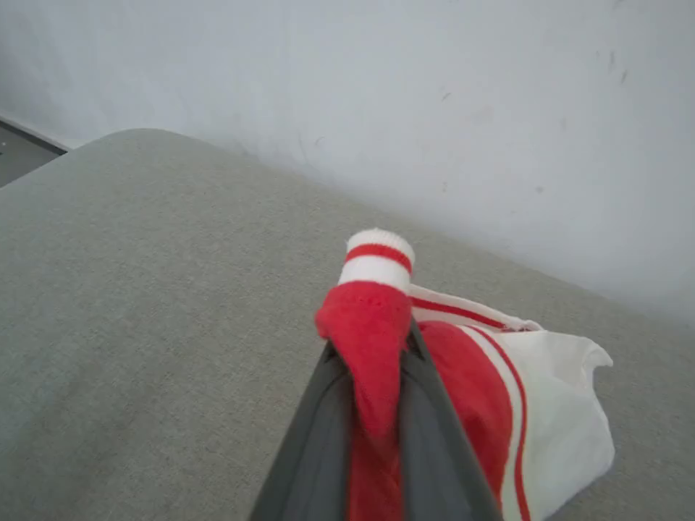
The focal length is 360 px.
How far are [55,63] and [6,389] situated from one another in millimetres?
919

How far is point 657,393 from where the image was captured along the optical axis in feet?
0.96

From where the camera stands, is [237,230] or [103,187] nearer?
[237,230]

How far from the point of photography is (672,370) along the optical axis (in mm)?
309

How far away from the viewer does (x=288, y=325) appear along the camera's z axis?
320 millimetres

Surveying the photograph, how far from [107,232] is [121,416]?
0.21 metres

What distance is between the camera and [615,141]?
366mm

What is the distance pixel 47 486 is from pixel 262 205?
312mm

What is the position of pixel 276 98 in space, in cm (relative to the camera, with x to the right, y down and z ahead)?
(-11.4, -26.3, 58.6)

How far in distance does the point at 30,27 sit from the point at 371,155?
0.89 metres

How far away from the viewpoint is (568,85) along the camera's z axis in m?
0.36

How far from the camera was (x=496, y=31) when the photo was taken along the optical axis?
362 mm

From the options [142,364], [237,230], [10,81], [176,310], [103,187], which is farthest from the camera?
[10,81]

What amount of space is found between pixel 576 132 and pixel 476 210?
170 millimetres

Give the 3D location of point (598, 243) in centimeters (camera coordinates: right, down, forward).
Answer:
(33.5, -2.3, 45.2)

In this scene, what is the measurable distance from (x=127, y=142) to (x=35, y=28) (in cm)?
57.8

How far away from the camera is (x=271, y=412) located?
0.886ft

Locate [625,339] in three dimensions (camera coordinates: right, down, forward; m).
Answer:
(0.275, 0.078, 0.331)

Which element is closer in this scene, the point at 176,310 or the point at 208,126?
the point at 176,310

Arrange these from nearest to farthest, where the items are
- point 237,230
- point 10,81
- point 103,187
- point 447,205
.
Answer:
1. point 237,230
2. point 103,187
3. point 447,205
4. point 10,81

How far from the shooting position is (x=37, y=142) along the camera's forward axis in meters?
1.25

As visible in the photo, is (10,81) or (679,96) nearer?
(679,96)

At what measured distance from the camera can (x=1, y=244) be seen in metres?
0.40
